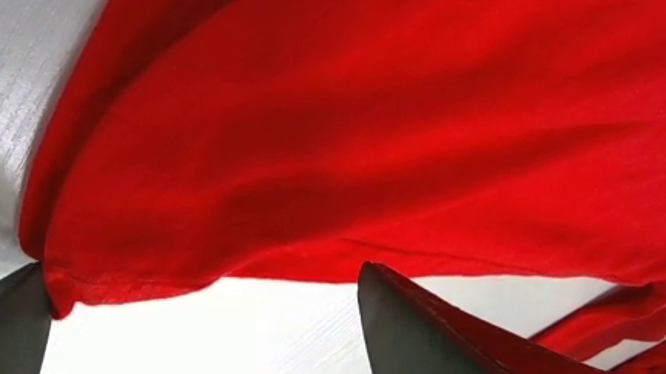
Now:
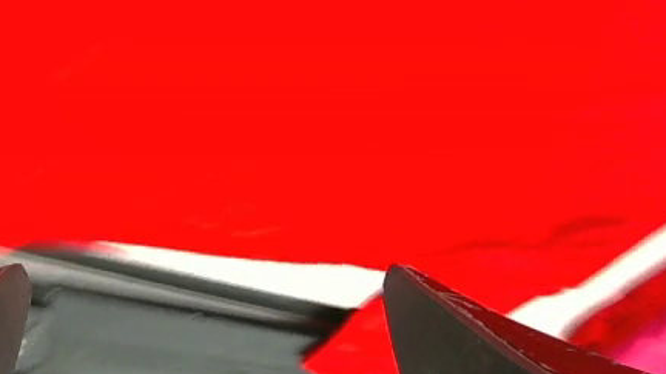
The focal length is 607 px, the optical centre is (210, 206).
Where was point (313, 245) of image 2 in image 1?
out of view
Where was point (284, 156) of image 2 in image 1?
hidden
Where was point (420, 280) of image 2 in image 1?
on the gripper
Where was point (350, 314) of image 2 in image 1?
out of view
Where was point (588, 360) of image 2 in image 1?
on the gripper
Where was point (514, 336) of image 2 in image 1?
on the gripper
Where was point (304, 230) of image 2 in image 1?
out of view
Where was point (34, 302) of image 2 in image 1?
out of view
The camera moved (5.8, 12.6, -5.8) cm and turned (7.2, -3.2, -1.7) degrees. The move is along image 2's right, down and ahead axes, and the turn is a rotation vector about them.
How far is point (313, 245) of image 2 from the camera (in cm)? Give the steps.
Same point in image 1: out of view, so can't triangulate
Depth ≈ 38.9 cm
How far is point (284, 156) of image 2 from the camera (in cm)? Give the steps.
Same point in image 1: hidden, so can't triangulate
Depth ≈ 32.5 cm
